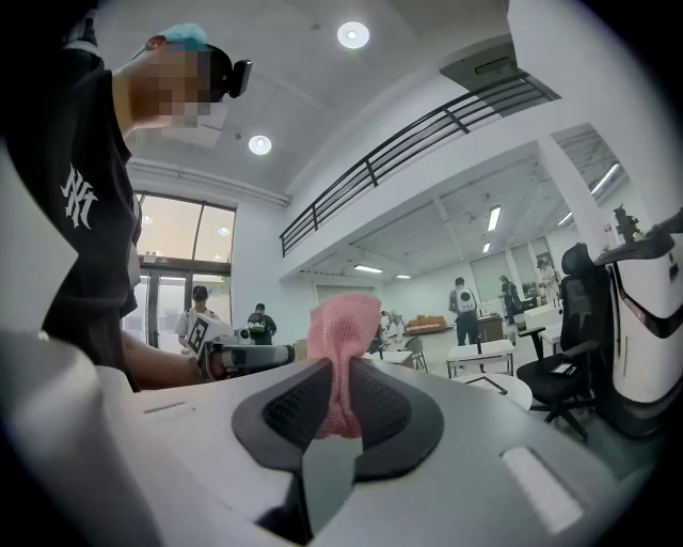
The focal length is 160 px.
Give me the range from the camera to the cloth located at [344, 347].
a: 0.11 m b: 0.02 m c: 0.06 m d: 0.03 m
=> a: 0.11 m
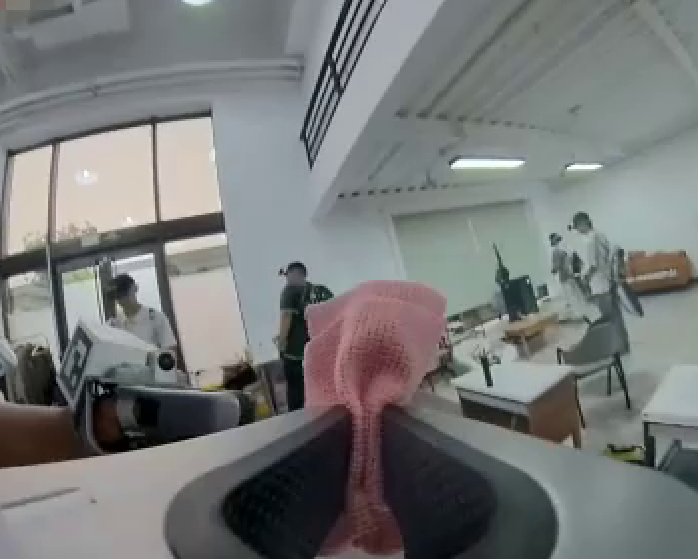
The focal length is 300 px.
Give me the range from the camera to the cloth located at [372, 337].
a: 0.03 m b: 0.24 m c: 0.05 m d: 0.11 m
=> d: 0.11 m
